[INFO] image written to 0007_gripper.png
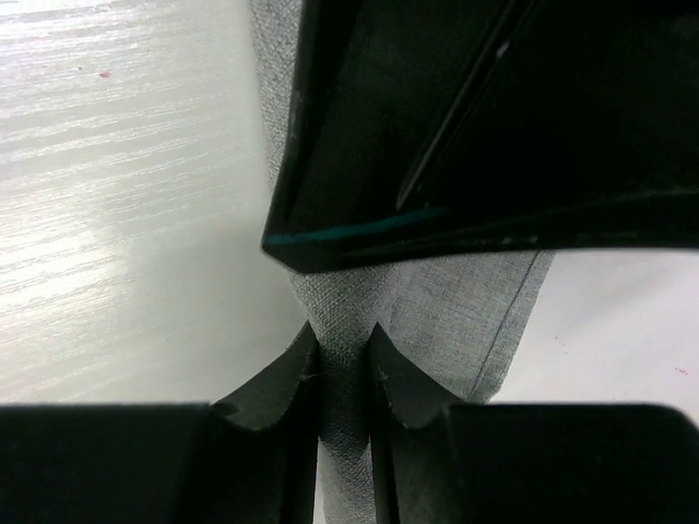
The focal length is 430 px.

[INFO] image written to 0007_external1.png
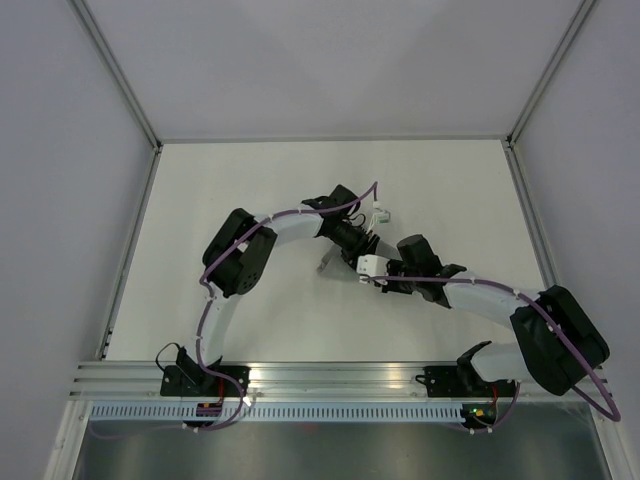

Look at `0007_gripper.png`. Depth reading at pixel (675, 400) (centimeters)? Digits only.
26.2
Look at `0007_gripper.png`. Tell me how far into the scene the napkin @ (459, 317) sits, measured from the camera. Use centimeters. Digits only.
17.9
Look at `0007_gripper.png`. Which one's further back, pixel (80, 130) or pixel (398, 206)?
pixel (80, 130)
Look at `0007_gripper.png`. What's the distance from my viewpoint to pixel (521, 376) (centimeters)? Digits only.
20.2
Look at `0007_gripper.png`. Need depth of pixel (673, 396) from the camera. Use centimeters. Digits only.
26.0
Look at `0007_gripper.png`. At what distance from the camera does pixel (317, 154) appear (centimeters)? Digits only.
7.8
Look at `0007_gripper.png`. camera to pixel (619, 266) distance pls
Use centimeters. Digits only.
20.9
